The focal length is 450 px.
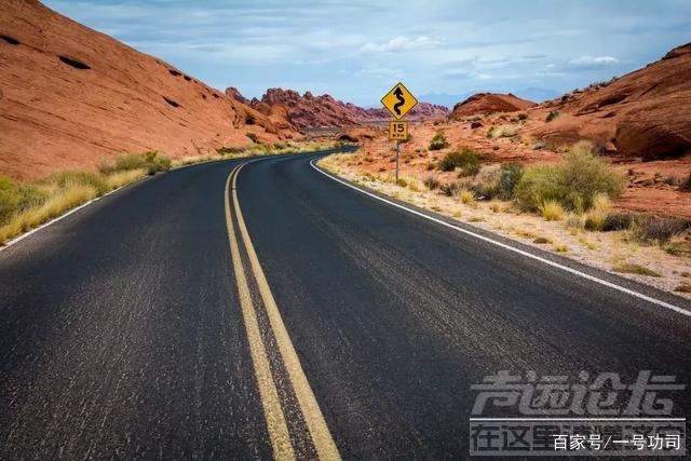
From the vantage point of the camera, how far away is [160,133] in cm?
4138

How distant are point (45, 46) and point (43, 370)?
1802 inches

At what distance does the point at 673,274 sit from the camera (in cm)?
629

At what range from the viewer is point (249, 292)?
553 centimetres

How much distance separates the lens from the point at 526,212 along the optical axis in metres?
12.1

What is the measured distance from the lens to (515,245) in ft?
26.2

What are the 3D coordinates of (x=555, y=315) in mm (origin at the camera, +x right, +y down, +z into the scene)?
(2188, 889, 4688)

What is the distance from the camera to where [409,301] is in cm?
516

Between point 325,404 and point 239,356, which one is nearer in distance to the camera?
point 325,404

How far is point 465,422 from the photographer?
2.94 metres

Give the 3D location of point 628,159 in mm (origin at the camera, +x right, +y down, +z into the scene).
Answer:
(12178, -3062, 19328)

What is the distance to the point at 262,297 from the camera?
17.6 ft

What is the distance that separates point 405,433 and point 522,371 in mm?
1251

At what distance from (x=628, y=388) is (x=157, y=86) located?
56.8m

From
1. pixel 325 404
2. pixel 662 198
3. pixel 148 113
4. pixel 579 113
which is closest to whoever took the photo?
pixel 325 404

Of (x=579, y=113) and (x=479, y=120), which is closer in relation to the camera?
(x=579, y=113)

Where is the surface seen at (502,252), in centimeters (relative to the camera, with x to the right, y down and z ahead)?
(262, 36, 749)

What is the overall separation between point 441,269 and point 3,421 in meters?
5.08

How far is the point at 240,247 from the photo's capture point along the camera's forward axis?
7762 mm

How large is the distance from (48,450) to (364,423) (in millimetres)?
1946

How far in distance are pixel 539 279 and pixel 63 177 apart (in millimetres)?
18597

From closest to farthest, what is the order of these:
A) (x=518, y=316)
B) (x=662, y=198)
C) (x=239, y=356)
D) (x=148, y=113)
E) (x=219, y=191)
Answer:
(x=239, y=356) → (x=518, y=316) → (x=662, y=198) → (x=219, y=191) → (x=148, y=113)
